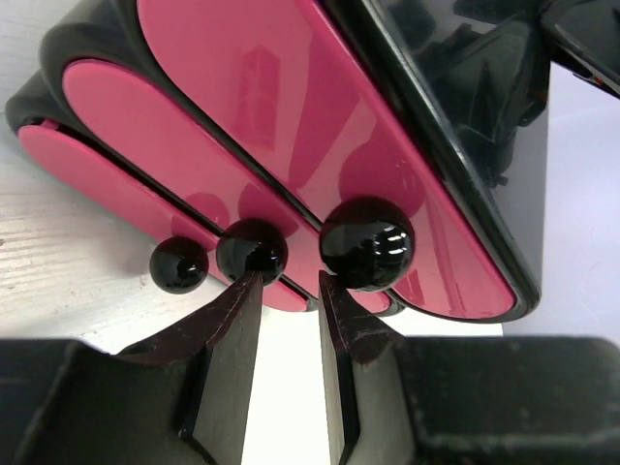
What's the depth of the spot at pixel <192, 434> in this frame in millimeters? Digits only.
64
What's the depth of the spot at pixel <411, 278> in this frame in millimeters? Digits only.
160
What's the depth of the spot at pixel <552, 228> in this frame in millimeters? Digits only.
657
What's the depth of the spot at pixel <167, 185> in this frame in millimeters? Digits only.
157
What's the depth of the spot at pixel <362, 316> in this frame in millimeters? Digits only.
96
